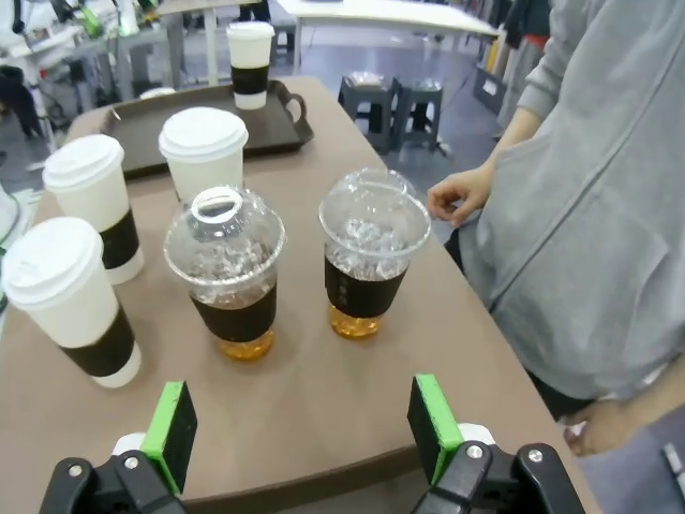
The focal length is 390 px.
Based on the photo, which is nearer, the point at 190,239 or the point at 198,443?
the point at 190,239

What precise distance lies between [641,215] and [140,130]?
0.803 meters

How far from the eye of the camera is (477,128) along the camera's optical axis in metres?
2.711

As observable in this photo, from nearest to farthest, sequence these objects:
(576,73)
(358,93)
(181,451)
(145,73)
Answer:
(181,451)
(576,73)
(358,93)
(145,73)

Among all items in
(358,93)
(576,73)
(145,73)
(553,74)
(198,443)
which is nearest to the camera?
(198,443)

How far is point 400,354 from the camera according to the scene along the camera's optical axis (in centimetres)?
38.7

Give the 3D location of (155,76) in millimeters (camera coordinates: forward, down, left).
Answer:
(2444, -1347, 1382)

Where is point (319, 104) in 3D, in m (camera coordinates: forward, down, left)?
(0.774, -0.320, 0.047)

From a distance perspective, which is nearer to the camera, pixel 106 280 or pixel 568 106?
pixel 106 280

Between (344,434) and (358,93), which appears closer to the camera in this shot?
(344,434)

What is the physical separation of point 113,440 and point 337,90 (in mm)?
3086

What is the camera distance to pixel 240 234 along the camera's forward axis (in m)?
0.254

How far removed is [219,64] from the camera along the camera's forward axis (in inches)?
125.01

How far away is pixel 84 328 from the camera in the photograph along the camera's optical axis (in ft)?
0.824

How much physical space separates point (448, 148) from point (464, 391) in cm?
224.2

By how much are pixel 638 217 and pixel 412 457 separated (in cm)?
31.7

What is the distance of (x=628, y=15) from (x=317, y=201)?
18.50 inches

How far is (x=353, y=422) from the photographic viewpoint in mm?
332

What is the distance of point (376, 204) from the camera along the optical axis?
292 mm

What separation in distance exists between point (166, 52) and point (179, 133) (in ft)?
6.806

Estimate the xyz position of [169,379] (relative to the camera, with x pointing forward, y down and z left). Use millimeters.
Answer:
(342, 119, 169)

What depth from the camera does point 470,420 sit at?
0.339 m

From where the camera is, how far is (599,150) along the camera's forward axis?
1.086ft
